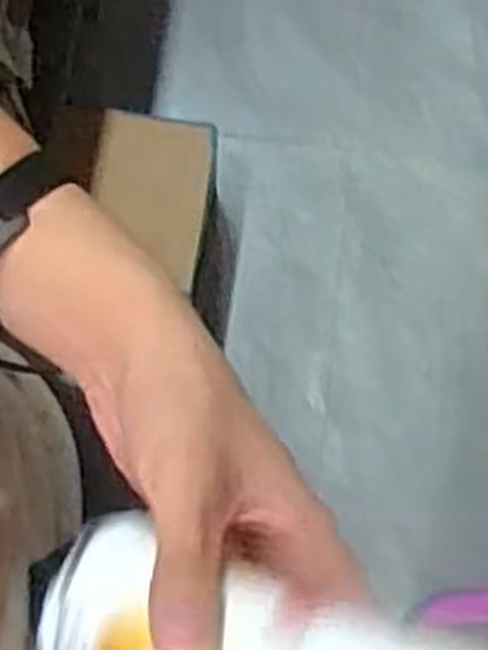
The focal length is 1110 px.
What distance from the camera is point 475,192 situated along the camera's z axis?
1.672m

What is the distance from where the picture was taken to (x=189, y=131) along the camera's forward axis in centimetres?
144.1

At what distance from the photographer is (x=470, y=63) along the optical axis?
5.617ft

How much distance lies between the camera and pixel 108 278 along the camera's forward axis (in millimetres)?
426

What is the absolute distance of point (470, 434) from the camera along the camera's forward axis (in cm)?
165.9

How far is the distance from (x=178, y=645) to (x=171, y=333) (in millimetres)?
112

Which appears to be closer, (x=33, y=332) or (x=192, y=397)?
(x=192, y=397)

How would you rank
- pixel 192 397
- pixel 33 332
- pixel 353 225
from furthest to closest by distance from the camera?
pixel 353 225, pixel 33 332, pixel 192 397

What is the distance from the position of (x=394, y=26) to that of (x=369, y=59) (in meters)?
0.072

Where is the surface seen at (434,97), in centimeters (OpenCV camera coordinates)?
(29.7, -35.4, 170.5)

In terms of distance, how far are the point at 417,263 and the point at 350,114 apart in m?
0.257

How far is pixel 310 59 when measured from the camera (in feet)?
5.710

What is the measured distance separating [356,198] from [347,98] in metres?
0.166

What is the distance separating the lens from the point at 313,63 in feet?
5.714

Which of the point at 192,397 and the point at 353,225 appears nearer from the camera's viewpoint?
the point at 192,397

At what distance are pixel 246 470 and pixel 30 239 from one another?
126 mm

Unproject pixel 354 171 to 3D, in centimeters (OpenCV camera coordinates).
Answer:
(17.0, -23.6, 169.1)

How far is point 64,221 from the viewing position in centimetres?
44.1

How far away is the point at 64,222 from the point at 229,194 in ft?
3.972

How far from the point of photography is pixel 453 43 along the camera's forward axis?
171.9 cm

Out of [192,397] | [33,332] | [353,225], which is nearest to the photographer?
[192,397]

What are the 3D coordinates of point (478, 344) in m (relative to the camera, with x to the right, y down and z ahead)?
(0.345, 0.026, 1.665)
